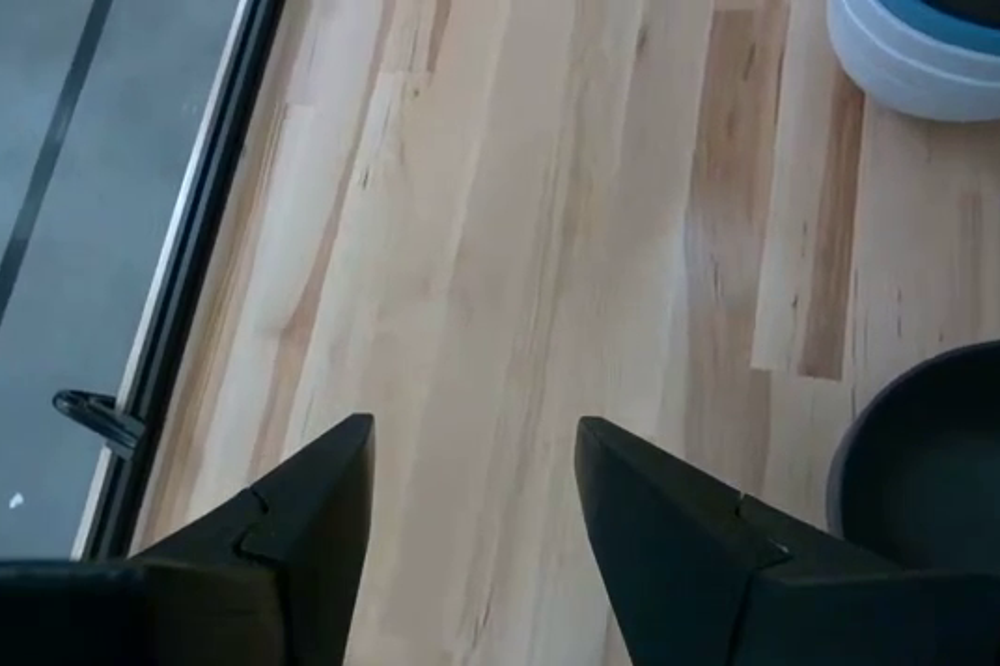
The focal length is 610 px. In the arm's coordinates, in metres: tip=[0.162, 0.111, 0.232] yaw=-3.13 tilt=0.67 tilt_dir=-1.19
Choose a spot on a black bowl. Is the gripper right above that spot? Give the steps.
Black bowl: at (926, 474)
Going straight down, the gripper lands at: (575, 488)
Gap right in the picture ≈ 0.159 m
Gap up in the picture ≈ 0.002 m
Picture right, in the arm's axes = (cos(yaw), sin(yaw)) = (cos(-3.13), sin(-3.13)) = (-1.000, -0.012)
Picture up, in the arm's axes = (-sin(yaw), cos(yaw)) = (0.012, -1.000)
Move = gap right × picture right + gap up × picture up = 0.159 × (-1.000, -0.012) + 0.002 × (0.012, -1.000) = (-0.159, -0.004) m
Target = tip + move = (0.162, 0.111) + (-0.159, -0.004) = (0.003, 0.107) m
Length of the move = √((-0.159)² + (-0.004)²) = 0.159 m
Lined up (within 0.02 m)? 0.159 ≥ 0.02, so no
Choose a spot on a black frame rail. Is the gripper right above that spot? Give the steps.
Black frame rail: at (131, 426)
Going straight down, the gripper lands at: (575, 488)
Gap right in the picture ≈ -0.282 m
Gap up in the picture ≈ 0.042 m
Picture right, in the arm's axes = (cos(yaw), sin(yaw)) = (cos(-3.13), sin(-3.13)) = (-1.000, -0.012)
Picture up, in the arm's axes = (-sin(yaw), cos(yaw)) = (0.012, -1.000)
Move = gap right × picture right + gap up × picture up = -0.282 × (-1.000, -0.012) + 0.042 × (0.012, -1.000) = (0.283, -0.039) m
Target = tip + move = (0.162, 0.111) + (0.283, -0.039) = (0.445, 0.072) m
Length of the move = √(0.283² + (-0.039)²) = 0.286 m
Lined up (within 0.02 m)? 0.286 ≥ 0.02, so no
